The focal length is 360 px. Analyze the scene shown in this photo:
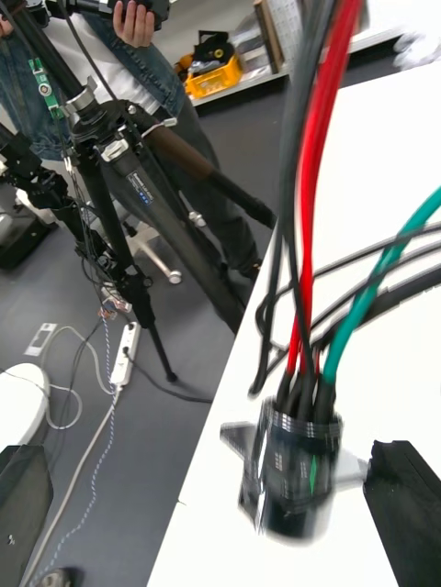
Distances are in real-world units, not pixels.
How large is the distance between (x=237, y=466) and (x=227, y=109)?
294.6 cm

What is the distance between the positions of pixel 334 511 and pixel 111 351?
65.22 inches

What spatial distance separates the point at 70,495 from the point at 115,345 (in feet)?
2.313

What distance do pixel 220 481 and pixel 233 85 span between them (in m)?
2.768

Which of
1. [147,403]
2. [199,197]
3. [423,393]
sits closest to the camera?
[423,393]

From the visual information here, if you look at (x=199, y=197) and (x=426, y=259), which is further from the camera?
(x=199, y=197)

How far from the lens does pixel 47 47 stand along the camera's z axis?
52.6 centimetres

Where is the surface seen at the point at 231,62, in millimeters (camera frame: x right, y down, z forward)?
(102, -1607, 2496)

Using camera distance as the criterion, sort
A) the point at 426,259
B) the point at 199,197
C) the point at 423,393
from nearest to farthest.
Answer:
1. the point at 423,393
2. the point at 426,259
3. the point at 199,197

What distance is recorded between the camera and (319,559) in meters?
0.342

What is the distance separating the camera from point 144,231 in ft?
6.793

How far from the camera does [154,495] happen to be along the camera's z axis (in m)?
1.308

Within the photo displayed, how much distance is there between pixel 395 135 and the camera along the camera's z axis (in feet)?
2.172

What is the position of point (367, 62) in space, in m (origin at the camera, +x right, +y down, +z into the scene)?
(0.932, -1.433, 2.220)

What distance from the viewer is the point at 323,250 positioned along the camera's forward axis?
571 mm

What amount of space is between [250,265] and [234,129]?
4.548 feet

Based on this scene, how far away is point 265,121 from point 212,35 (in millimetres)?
772

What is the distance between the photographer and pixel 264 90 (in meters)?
2.749

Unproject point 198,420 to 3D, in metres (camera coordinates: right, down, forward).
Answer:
(-0.073, 0.508, 1.420)

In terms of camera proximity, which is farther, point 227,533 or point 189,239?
point 189,239

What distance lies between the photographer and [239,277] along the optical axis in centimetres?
177.7

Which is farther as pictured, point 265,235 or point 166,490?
point 265,235

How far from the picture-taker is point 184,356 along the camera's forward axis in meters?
1.656
